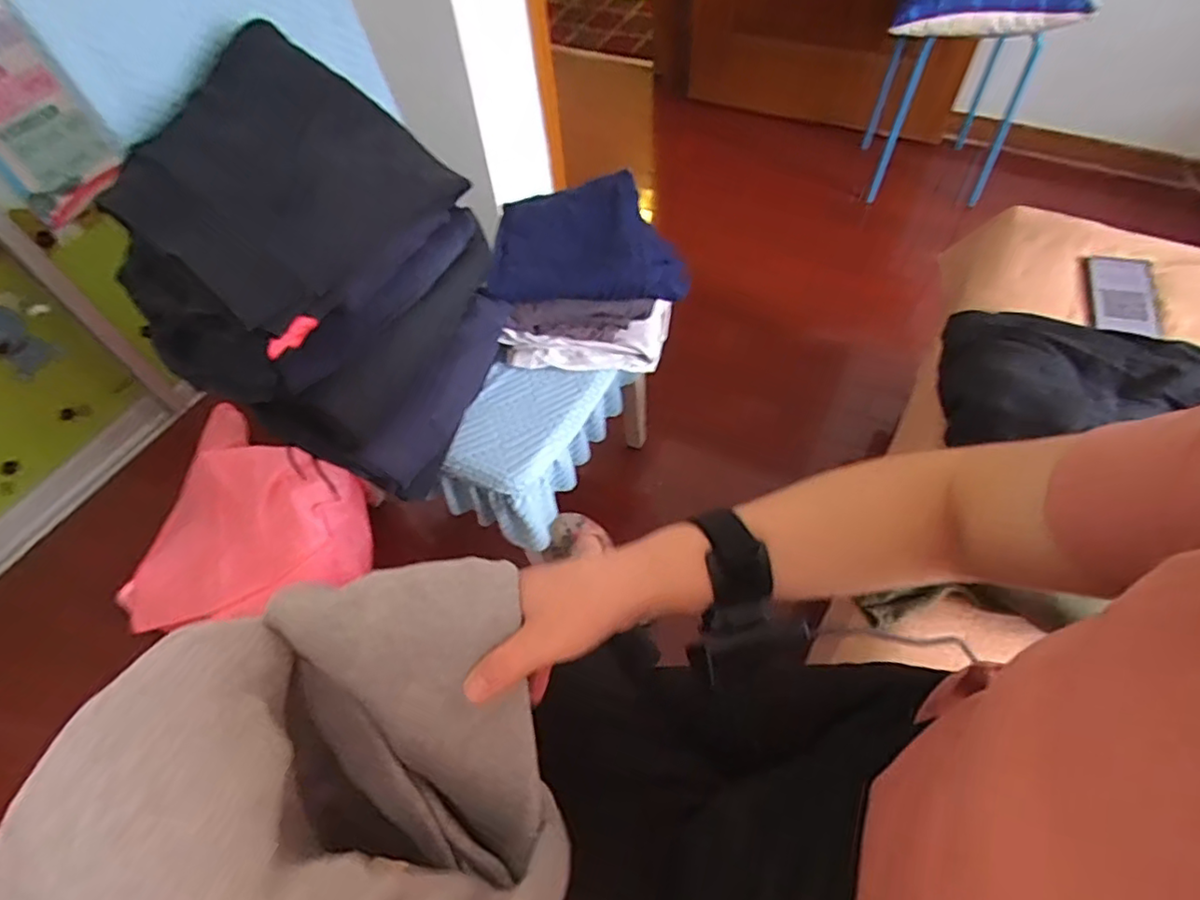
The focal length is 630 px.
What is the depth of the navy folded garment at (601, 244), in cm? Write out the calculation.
Opposite edges: (487, 279), (690, 279)
Real size ~ 29.4 cm
Size in pixels = 690 - 487 = 203 px
Distance from the camera = focal length * real size / size in pixels = 630 * 29.4 / 203 = 91.2 cm
